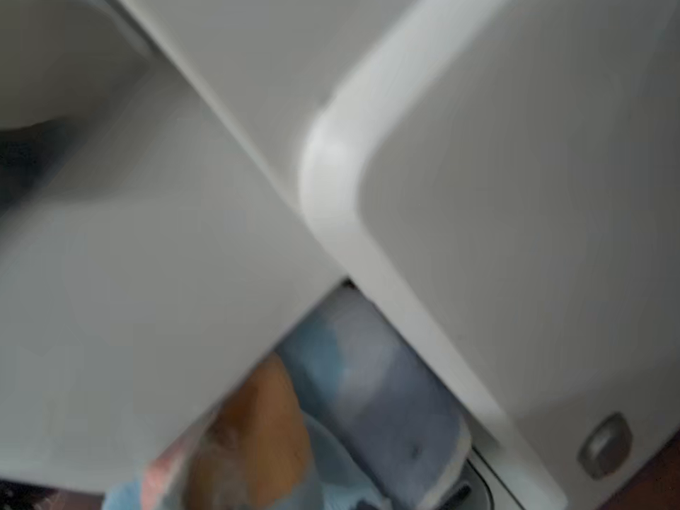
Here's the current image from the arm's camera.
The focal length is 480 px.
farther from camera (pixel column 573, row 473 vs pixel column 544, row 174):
pixel column 573, row 473
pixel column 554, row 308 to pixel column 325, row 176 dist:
6 cm
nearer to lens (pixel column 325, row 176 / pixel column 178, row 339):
pixel column 325, row 176
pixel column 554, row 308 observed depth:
10 cm
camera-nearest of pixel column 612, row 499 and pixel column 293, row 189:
pixel column 293, row 189
